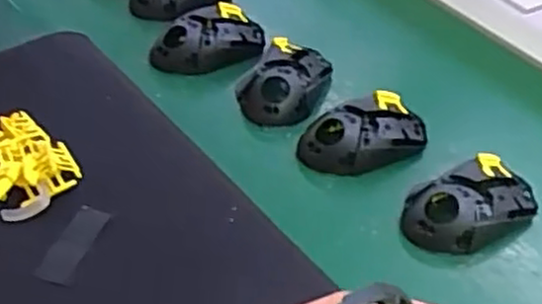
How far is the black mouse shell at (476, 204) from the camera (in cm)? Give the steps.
Endpoints: (408, 241), (525, 179)
Real span ≈ 10.5 cm
Span in pixels = √((525 − 408)² + (241 − 179)²) = 132 px
Focal length ≈ 730 px
Distance = focal length × real span ÷ span in pixels = 730 × 10.5 ÷ 132 = 58.1 cm
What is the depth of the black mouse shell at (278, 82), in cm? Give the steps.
Endpoints: (313, 49), (255, 124)
Real span ≈ 8.9 cm
Span in pixels = √((313 − 255)² + (124 − 49)²) = 95 px
Distance = focal length × real span ÷ span in pixels = 730 × 8.9 ÷ 95 = 68.4 cm
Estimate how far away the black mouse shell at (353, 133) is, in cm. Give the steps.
Endpoints: (296, 157), (418, 115)
Real span ≈ 11.2 cm
Span in pixels = √((418 − 296)² + (157 − 115)²) = 129 px
Distance = focal length × real span ÷ span in pixels = 730 × 11.2 ÷ 129 = 63.4 cm
